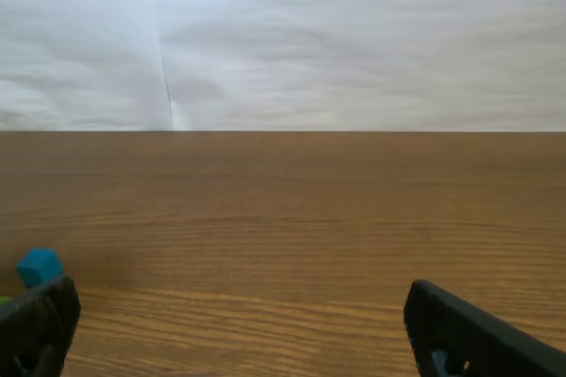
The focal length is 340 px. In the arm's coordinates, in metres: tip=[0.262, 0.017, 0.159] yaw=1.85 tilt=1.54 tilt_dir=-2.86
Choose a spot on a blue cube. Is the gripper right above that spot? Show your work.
Blue cube: at (39, 266)
Spot straight below the gripper: below the picture
Offset right in the picture ≈ -0.208 m
Offset up in the picture ≈ 0.176 m
Picture right, in the arm's axes = (cos(yaw), sin(yaw)) = (cos(1.85), sin(1.85)) = (-0.276, 0.961)
Picture up, in the arm's axes = (-sin(yaw), cos(yaw)) = (-0.961, -0.276)
Move = offset right · picture right + offset up · picture up = -0.208 · (-0.276, 0.961) + 0.176 · (-0.961, -0.276) = (-0.112, -0.248) m
New position = tip + move = (0.262, 0.017) + (-0.112, -0.248) = (0.150, -0.231) m
Distance to move = √((-0.112)² + (-0.248)²) = 0.272 m
Lined up (within 0.02 m)? 0.272 ≥ 0.02, so no
